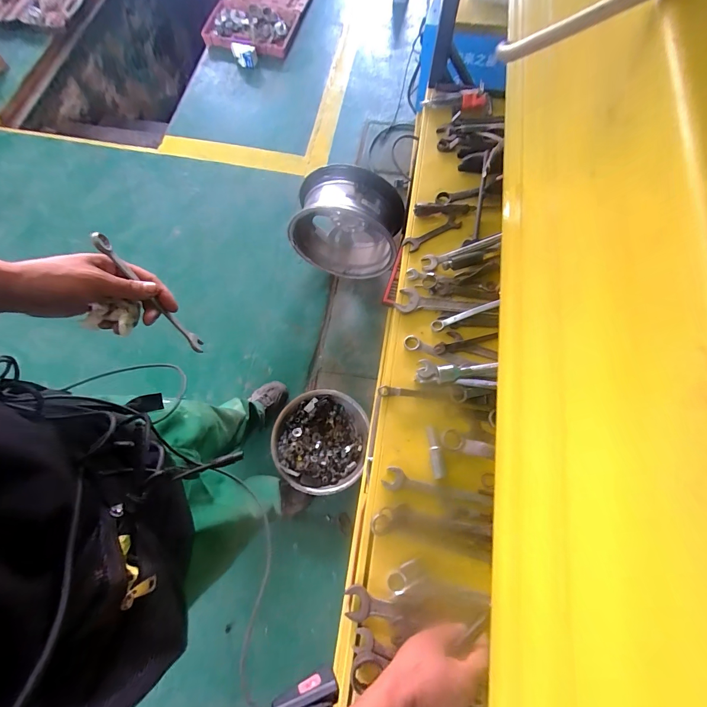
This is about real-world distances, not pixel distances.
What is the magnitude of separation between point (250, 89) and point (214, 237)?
86.7 cm

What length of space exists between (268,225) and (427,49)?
2.979 feet

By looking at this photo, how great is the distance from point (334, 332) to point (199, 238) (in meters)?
0.773

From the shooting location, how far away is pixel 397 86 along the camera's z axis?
1769mm

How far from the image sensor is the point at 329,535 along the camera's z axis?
117.1cm

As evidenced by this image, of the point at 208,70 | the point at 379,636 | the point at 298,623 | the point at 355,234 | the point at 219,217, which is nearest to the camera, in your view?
the point at 379,636

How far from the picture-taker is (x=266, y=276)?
1.402 metres

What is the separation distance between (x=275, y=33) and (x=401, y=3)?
2.565 feet

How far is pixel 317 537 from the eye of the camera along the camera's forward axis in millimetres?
1175

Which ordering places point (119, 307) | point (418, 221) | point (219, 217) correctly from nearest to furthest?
point (119, 307) → point (418, 221) → point (219, 217)

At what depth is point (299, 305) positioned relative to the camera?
1.429m

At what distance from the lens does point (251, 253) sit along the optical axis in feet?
4.800

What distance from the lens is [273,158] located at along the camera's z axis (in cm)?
163.2

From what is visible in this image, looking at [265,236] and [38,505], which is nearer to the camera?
[38,505]

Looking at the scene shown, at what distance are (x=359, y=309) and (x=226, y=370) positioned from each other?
59.9 cm

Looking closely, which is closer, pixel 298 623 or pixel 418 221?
pixel 418 221

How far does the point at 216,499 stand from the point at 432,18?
1637 millimetres

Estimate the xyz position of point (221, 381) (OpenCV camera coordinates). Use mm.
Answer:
(-521, 109, 1338)

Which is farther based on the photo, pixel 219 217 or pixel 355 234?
pixel 219 217

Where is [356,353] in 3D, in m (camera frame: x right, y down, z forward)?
(0.013, -0.001, 1.356)

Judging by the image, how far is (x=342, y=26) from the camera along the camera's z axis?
2.029m

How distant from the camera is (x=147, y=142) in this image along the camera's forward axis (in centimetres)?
181.7

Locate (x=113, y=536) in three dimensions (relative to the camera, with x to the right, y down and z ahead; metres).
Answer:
(-0.222, 0.169, 0.314)
